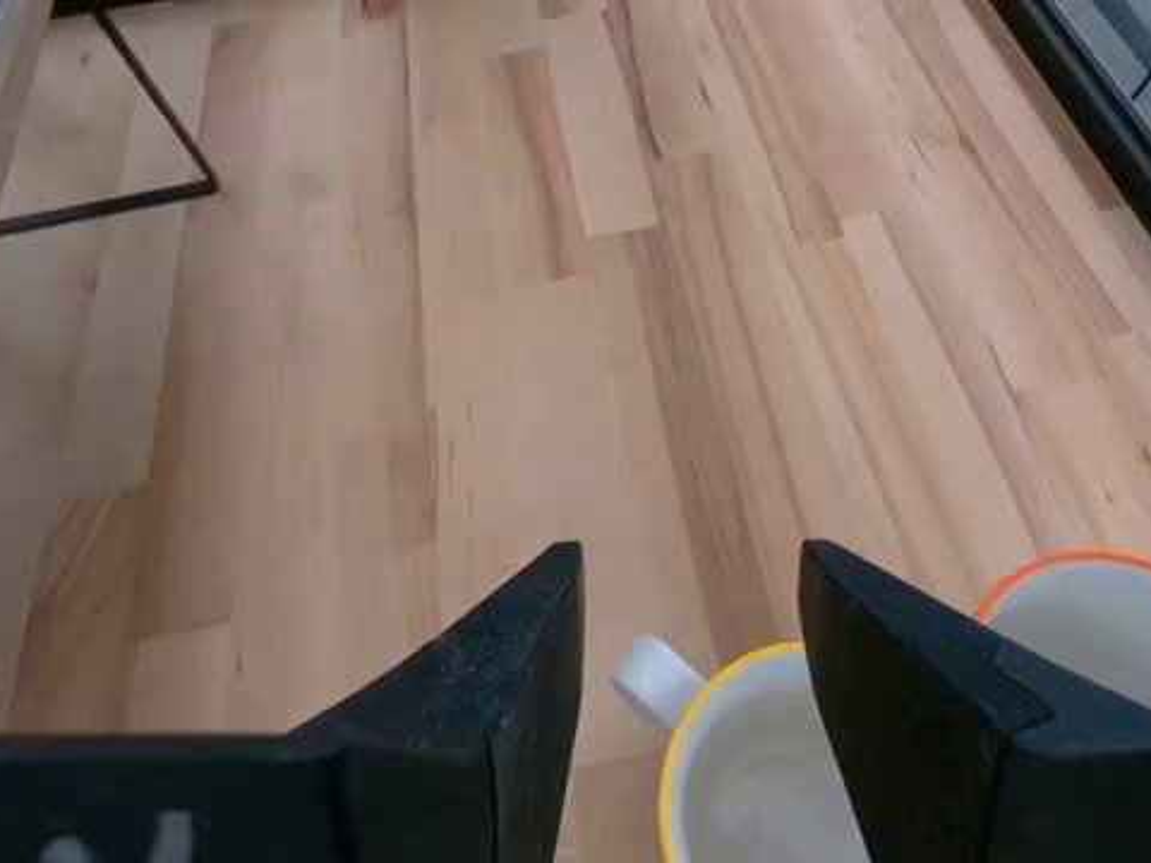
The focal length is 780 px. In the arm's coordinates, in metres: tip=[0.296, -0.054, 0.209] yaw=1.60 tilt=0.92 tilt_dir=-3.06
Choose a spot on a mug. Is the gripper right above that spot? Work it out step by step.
Mug: pixel (1099, 610)
Where the gripper would land: (696, 734)
Offset right in the image ≈ 0.122 m
Offset up in the image ≈ 0.036 m
Image right, in the arm's axes = (cos(yaw), sin(yaw)) = (cos(1.60), sin(1.60)) = (-0.029, 1.000)
Image up, in the arm's axes = (-sin(yaw), cos(yaw)) = (-1.000, -0.029)
Move = offset right × image right + offset up × image up = 0.122 × (-0.029, 1.000) + 0.036 × (-1.000, -0.029) = (-0.040, 0.121) m
Target = tip + move = (0.296, -0.054) + (-0.040, 0.121) = (0.256, 0.067) m
Length of the move = √((-0.040)² + 0.121²) = 0.127 m
Lined up (within 0.02 m)? 0.127 ≥ 0.02, so no
